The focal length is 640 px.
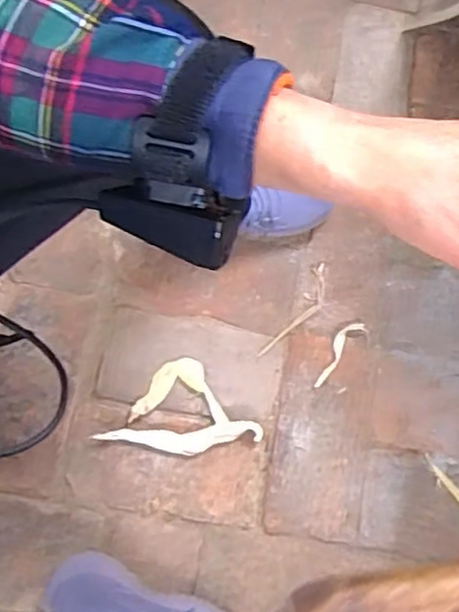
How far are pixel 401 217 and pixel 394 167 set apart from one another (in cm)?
2.1

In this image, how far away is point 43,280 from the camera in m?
0.83

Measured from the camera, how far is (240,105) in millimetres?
264

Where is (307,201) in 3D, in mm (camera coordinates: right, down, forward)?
(95, -128, 760)

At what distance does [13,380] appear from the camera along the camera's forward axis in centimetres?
83.2

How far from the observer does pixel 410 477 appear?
2.717 ft

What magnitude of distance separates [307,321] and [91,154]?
1.854 feet

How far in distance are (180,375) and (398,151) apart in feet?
1.95

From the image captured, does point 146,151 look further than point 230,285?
No

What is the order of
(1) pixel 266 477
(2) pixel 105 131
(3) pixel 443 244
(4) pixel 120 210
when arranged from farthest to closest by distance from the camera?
(1) pixel 266 477, (4) pixel 120 210, (2) pixel 105 131, (3) pixel 443 244

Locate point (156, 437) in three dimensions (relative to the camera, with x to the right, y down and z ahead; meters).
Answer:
(-0.084, 0.148, 0.814)

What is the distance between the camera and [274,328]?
829 millimetres

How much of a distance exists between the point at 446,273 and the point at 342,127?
615 millimetres

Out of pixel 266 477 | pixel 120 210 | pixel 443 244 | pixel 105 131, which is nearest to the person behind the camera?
pixel 443 244

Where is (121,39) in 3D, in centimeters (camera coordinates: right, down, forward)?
(-4.9, -11.9, 27.1)

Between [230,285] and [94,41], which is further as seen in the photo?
[230,285]

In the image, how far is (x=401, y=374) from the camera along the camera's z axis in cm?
83.1

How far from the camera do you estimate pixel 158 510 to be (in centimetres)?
83.0

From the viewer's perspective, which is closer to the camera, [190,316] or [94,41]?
[94,41]

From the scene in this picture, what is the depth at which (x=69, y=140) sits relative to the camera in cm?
29.3

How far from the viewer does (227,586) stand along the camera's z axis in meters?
0.83

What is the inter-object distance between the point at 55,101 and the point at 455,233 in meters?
0.18

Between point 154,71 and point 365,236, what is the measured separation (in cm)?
59.3
